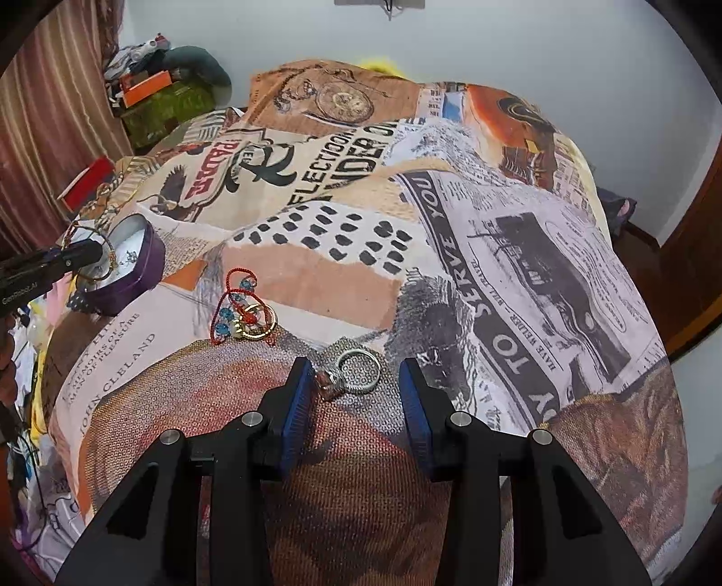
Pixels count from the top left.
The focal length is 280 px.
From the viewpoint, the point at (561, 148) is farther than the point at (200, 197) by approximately 12.3 centimeters.
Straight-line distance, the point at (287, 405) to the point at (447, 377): 7.8 centimeters.
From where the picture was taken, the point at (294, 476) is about 8.5 centimeters away.
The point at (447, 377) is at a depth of 12.4 centimeters.
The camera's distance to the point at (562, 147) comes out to 39.6 centimeters.
